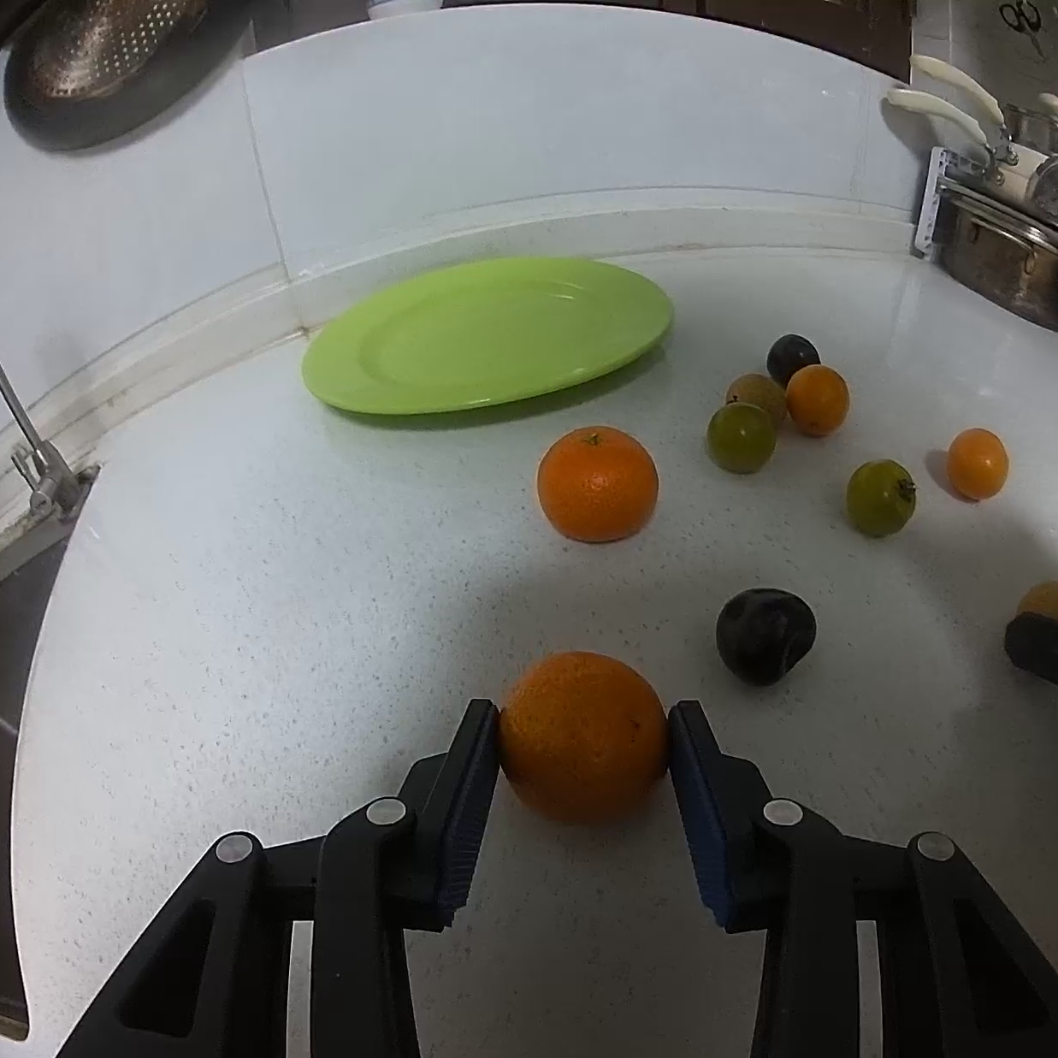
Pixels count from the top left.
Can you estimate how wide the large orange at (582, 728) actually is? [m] Best guess: 0.034 metres.
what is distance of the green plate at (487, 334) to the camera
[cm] It's 28.4 centimetres away.
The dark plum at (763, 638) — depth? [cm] It's 13.0 centimetres away.
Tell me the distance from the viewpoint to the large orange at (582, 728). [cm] 9.8 centimetres or so.
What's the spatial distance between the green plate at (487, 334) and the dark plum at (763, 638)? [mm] ~246 millimetres
